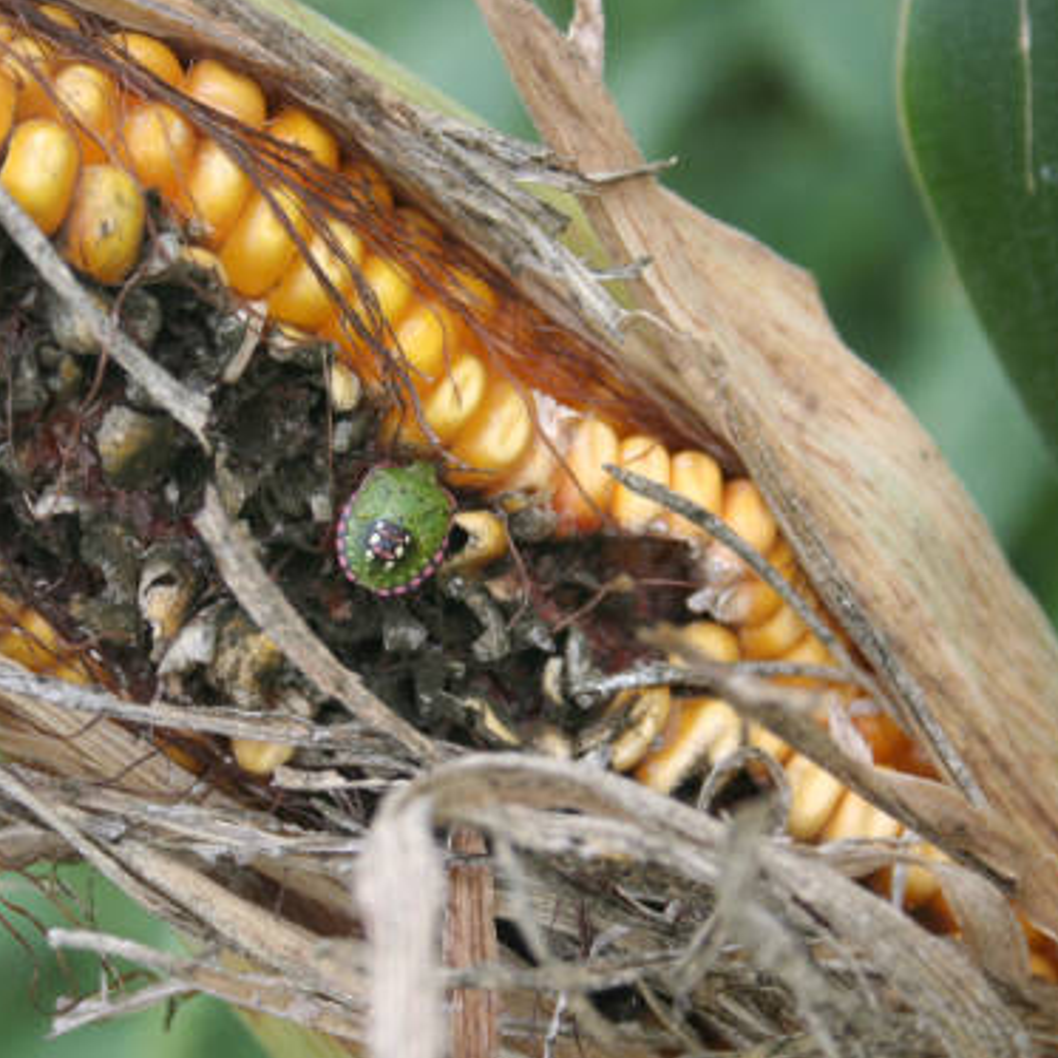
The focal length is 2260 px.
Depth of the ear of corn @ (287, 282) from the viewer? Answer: 7.1 inches
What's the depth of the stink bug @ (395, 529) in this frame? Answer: 7.0 inches
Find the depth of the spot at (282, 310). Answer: 7.1 inches
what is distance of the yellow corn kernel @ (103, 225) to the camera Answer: 6.8 inches
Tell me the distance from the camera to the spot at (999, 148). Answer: 8.6 inches
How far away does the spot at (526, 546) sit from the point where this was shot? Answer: 7.6 inches
